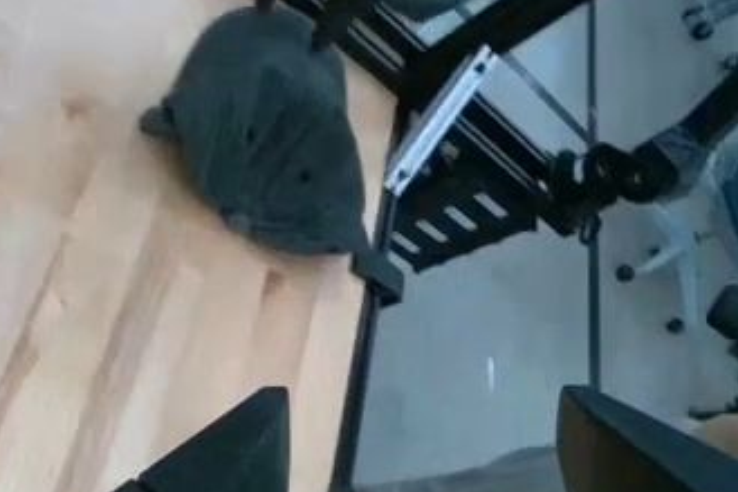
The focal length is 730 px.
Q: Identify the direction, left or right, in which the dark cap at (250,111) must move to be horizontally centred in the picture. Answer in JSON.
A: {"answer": "right"}
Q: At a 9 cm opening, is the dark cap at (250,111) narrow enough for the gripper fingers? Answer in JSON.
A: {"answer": false}
